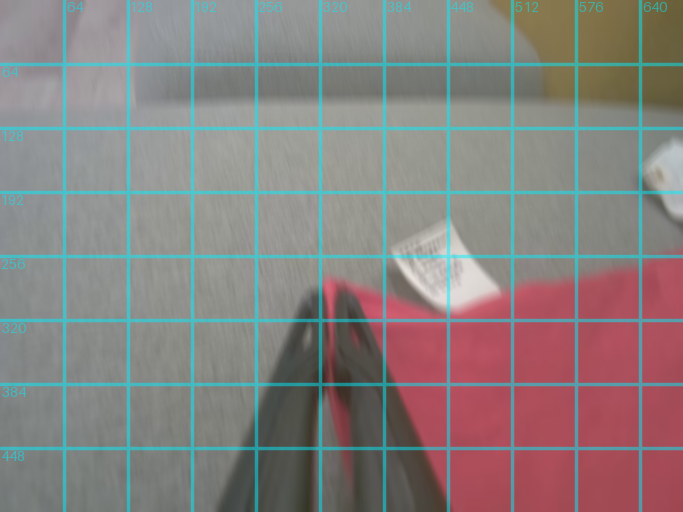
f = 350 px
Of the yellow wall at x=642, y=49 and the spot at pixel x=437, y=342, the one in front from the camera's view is the spot at pixel x=437, y=342.
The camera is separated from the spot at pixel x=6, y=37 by 92.3 centimetres.
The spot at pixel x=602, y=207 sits 22.0 centimetres from the camera.
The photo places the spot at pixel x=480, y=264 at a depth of 17.3 centimetres.
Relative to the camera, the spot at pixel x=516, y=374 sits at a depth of 13.6 centimetres.
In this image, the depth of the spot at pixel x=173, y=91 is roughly 36.9 centimetres.
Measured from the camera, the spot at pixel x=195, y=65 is 36.2 centimetres away.
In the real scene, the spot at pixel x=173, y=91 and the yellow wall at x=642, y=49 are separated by 60.0 centimetres, point to point.
